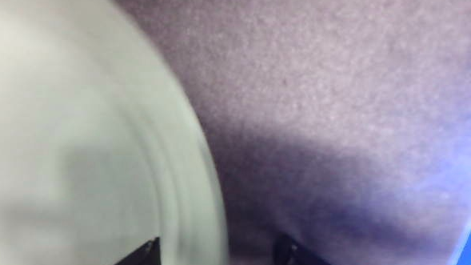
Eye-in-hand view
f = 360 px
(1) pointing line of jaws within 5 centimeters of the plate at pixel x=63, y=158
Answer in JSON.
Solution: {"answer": false}
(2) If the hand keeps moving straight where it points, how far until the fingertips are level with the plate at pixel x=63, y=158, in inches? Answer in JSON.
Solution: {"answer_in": 0.7}
